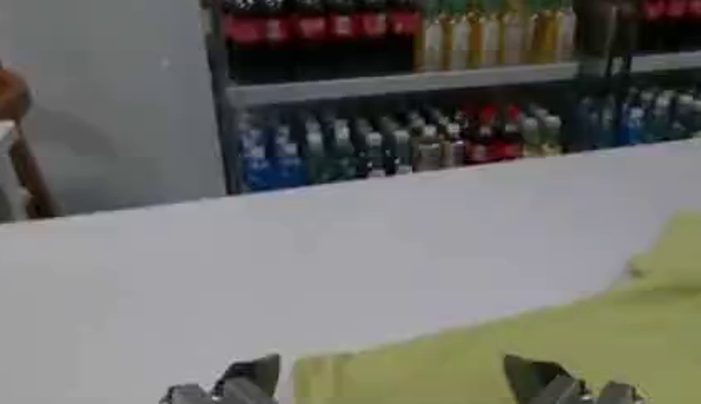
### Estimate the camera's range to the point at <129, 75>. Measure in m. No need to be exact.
1.73m

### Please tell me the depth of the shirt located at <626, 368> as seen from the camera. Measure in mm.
340mm

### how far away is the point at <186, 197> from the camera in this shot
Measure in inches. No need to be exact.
76in

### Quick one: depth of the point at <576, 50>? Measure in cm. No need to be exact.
143cm

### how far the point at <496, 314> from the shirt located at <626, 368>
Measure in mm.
92mm

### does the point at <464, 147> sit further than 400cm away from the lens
nope

